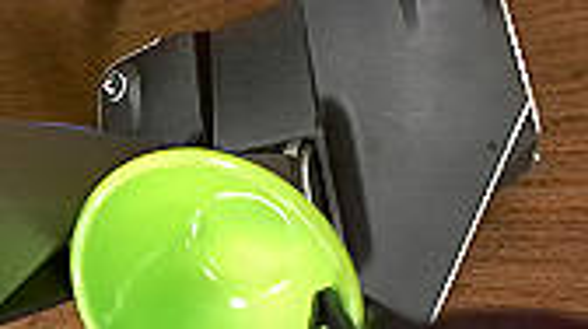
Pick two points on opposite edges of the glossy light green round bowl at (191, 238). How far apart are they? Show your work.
Real size: about 9.9 cm
Edges: (75, 238), (337, 238)
Apparent size = 337 - 75 = 262 px
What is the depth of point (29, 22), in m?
1.064
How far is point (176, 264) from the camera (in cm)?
15.6
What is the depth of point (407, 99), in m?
0.379
